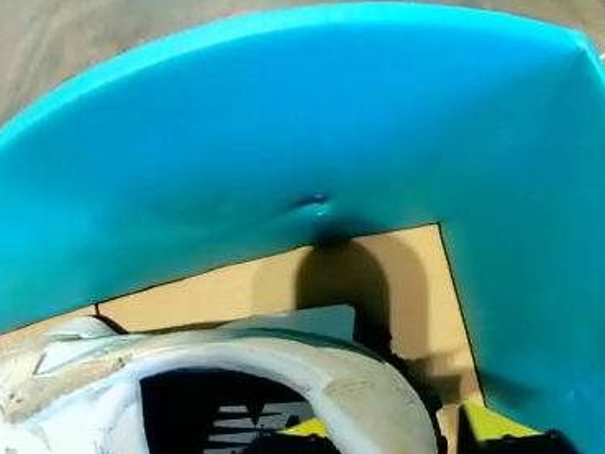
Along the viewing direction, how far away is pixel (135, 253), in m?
About 0.136 m
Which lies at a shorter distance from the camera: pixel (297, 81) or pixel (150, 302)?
Pixel (297, 81)
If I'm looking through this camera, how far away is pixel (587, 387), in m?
About 0.076 m
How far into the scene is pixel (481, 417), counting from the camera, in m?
About 0.082 m
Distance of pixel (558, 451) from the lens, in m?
About 0.055 m
